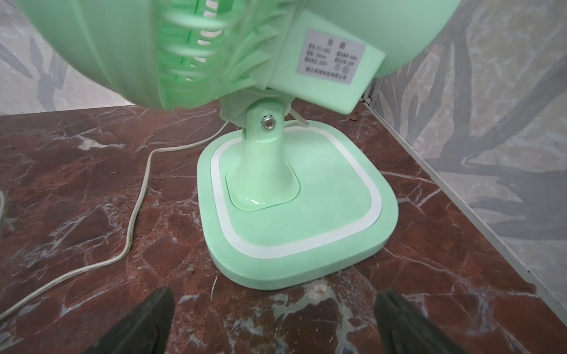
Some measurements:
the spot at 75,312 depth estimate = 15.6 centimetres.
the spot at 53,280 camera range = 16.7 centimetres.
closer to camera (the spot at 274,150 vs the spot at 54,101) = The spot at 274,150.
depth of the spot at 152,81 = 6.3 centimetres.
